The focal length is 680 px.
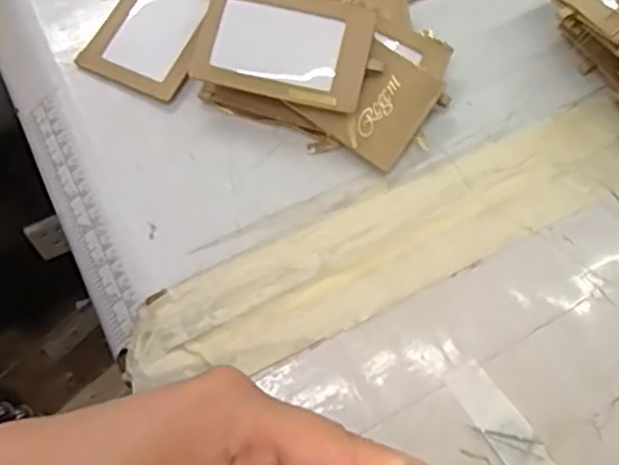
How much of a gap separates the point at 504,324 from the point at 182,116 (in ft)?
0.799

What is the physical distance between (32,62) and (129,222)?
14.2 cm

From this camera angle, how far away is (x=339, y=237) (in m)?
0.427

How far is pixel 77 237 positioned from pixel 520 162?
0.293m

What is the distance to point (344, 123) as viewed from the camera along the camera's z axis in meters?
0.432

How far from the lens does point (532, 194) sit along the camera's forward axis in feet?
1.456

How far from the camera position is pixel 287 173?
0.440 meters

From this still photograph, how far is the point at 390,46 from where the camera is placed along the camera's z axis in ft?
1.446

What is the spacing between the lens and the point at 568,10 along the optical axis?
17.11 inches

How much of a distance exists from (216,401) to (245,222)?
9.07 inches

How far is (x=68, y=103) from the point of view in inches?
17.90

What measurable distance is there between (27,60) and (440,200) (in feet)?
0.977

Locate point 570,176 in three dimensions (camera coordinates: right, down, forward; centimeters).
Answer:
(17.6, -3.9, 45.0)

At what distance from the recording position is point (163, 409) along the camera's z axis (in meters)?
0.204

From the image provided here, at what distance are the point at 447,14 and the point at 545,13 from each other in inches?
2.97

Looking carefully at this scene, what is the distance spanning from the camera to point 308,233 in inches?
16.83

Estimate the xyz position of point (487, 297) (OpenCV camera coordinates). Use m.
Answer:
(0.109, 0.037, 0.420)

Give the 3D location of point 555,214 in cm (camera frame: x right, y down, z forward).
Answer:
(16.0, -1.4, 43.9)

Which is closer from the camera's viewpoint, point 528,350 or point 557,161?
point 528,350
